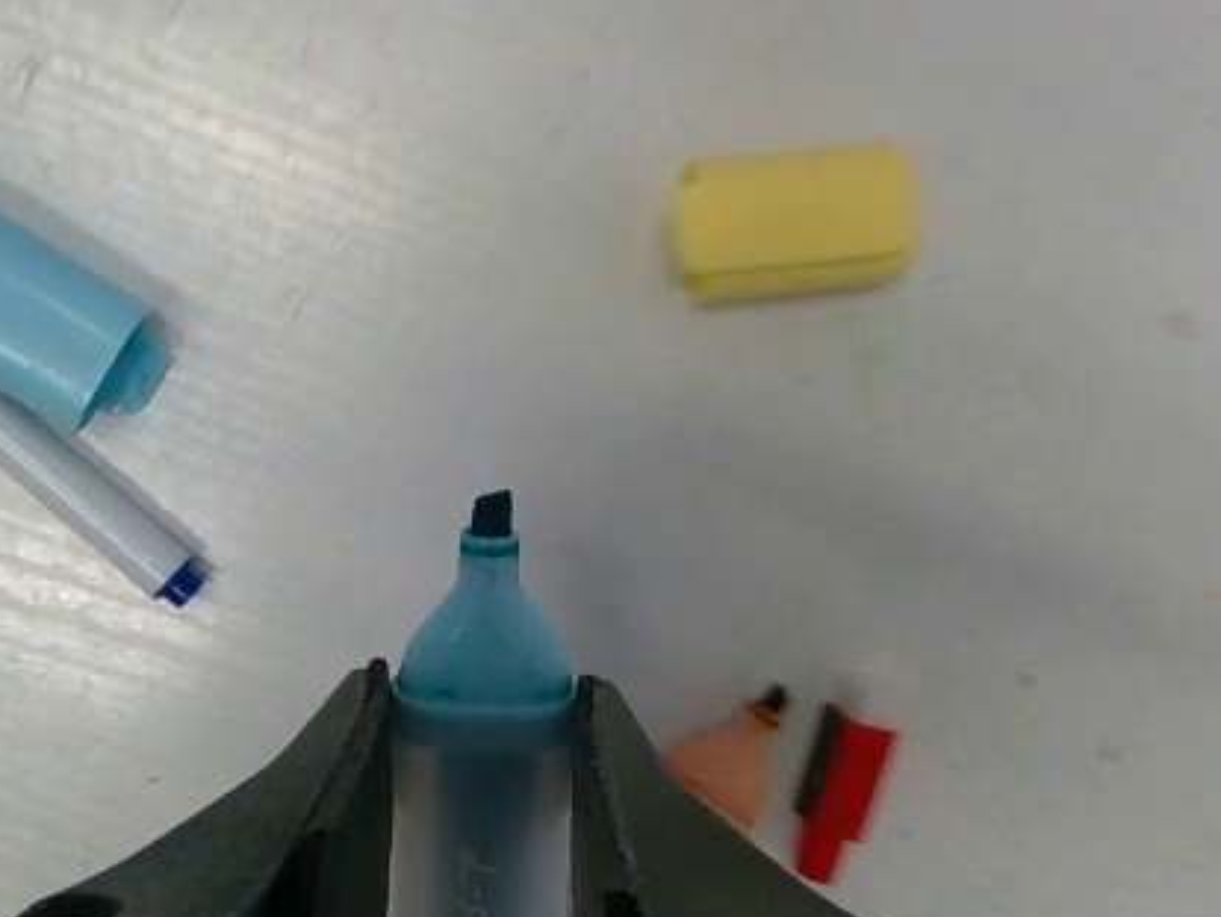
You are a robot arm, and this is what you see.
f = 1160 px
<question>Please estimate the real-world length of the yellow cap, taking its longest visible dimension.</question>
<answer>0.042 m</answer>
